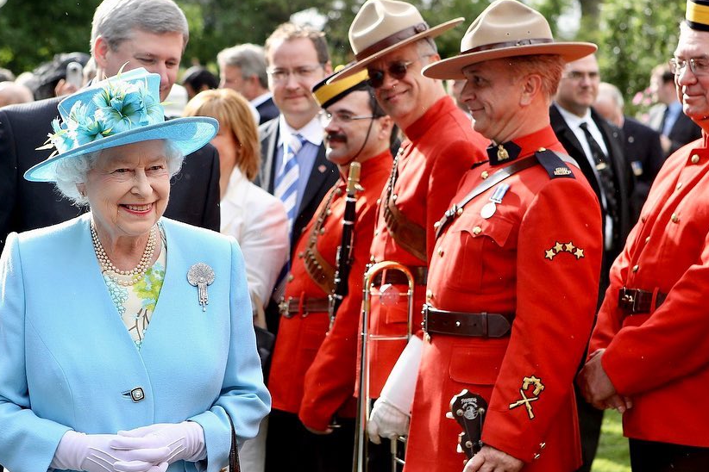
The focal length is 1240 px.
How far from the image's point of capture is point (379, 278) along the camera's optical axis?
4.96 metres

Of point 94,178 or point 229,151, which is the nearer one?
point 94,178

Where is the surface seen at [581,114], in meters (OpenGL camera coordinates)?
(1.46, 0.78, -8.02)

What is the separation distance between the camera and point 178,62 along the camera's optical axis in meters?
4.33

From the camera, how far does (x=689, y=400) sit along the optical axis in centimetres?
411

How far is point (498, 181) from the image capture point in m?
4.18

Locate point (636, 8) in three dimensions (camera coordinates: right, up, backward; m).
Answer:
(5.03, 4.07, -22.24)

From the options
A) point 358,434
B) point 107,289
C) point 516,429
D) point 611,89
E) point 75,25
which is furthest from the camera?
point 75,25

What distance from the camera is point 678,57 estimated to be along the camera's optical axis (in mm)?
4389

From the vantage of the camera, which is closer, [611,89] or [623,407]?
[623,407]

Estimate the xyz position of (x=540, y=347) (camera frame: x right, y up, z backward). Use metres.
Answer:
(0.59, -0.35, -3.92)

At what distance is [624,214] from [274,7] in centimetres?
2478

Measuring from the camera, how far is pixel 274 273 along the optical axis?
19.4 ft

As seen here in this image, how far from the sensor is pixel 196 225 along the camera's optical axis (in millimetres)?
4460

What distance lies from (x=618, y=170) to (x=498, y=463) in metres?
4.11

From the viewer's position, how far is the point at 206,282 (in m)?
3.35

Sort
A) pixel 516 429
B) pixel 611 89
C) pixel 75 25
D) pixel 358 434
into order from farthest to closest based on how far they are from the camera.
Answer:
pixel 75 25, pixel 611 89, pixel 358 434, pixel 516 429

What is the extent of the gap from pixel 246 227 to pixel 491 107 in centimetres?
191

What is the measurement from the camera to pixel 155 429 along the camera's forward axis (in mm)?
3152

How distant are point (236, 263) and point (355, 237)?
6.04 feet

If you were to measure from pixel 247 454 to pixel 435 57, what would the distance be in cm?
201

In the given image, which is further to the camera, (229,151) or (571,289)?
(229,151)

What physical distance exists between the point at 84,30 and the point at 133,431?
2617cm
